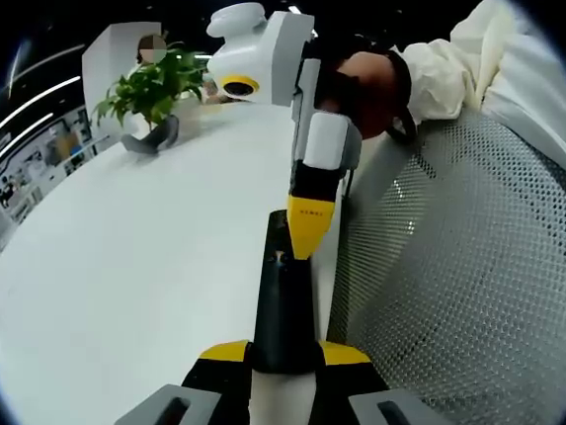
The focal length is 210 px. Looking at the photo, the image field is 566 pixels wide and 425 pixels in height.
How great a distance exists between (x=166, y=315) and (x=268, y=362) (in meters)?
0.089

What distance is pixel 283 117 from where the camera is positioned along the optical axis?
705 mm

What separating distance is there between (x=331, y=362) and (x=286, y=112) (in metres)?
0.878

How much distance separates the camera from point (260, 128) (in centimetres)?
55.5

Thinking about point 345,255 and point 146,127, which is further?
point 146,127

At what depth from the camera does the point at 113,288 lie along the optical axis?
144 millimetres

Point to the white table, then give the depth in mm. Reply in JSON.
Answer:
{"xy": [127, 280], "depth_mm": 154}

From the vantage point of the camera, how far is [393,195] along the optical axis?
0.167m

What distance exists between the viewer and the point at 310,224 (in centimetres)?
12.4

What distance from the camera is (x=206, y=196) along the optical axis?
26.5cm

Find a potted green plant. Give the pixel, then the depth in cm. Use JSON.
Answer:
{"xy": [149, 94], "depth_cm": 41.8}

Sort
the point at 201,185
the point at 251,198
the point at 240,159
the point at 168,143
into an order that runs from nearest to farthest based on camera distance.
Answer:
the point at 251,198 → the point at 201,185 → the point at 240,159 → the point at 168,143

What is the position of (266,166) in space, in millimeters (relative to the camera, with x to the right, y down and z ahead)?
(-27, -75, 333)

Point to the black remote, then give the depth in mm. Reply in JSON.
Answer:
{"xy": [283, 299], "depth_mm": 125}

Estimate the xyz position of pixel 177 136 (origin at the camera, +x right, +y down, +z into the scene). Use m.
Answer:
(-0.289, -0.217, 0.500)

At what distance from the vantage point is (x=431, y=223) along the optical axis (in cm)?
11.7

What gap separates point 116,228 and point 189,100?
1.478 ft

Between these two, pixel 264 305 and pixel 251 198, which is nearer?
pixel 264 305

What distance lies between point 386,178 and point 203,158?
13.18 inches

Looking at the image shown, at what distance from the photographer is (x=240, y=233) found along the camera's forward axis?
0.667ft
